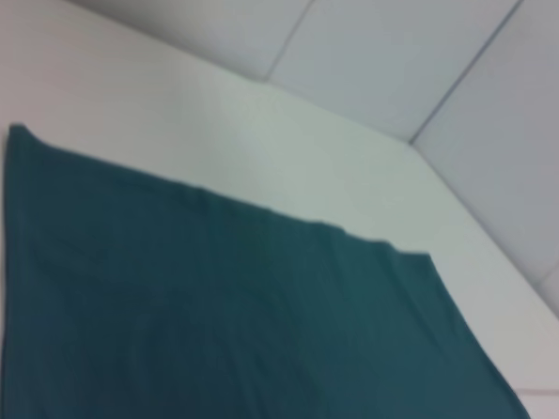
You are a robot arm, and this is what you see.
Q: Which one is deeper in the image, the point at (551, 21) or the point at (137, 273)? Answer in a sentence.
A: The point at (551, 21) is further away.
Q: I need to know: is the point at (503, 58) over 2000 millimetres from the camera? Reply YES or NO.
A: NO.
Q: I want the depth gap: how far behind the point at (7, 193) is the point at (492, 47)? Roughly is fine. Tell me briefly.
A: Close to 654 millimetres.
Q: From the viewpoint of this shot, is the point at (458, 15) under 2000 millimetres away? Reply YES or NO.
A: YES.
Q: Give the depth of the point at (396, 219) relative to the camera. Roughly is fine. Answer in a sentence.
A: It's about 826 millimetres away.
